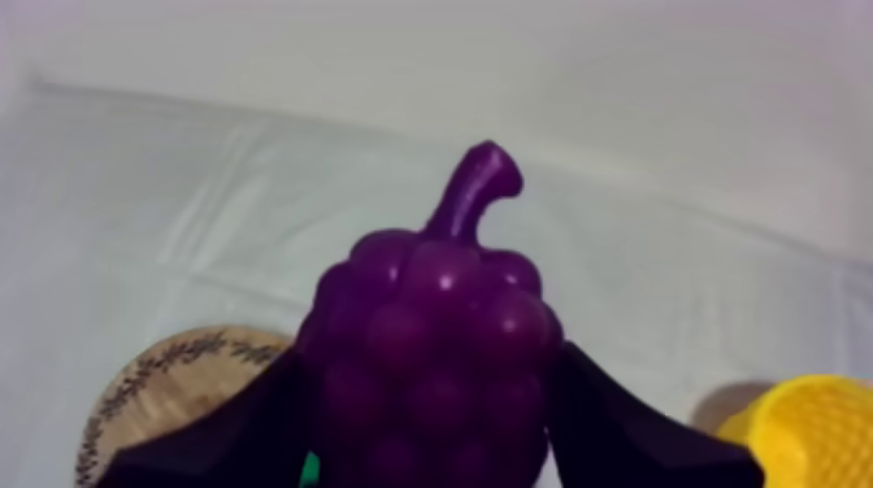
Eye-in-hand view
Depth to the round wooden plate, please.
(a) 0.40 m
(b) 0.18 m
a
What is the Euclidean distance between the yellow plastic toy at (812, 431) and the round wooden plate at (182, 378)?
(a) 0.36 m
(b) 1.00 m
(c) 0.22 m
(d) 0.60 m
d
